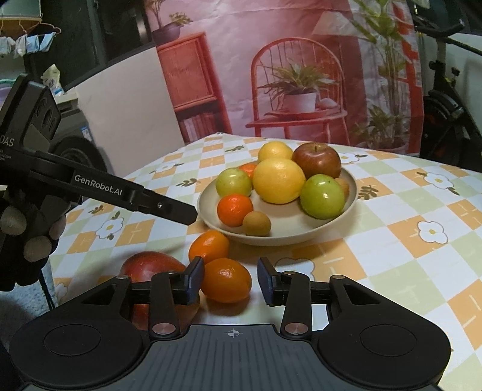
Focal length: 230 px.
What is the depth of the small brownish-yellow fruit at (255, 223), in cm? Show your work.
Actual size: about 2.8 cm
Endpoints: (242, 223), (270, 223)
Apparent size = 270 - 242 = 28 px
Depth = focal length * actual size / apparent size = 230 * 2.8 / 28 = 23.0 cm
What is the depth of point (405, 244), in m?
0.168
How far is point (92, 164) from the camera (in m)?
1.137
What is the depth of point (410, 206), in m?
0.207
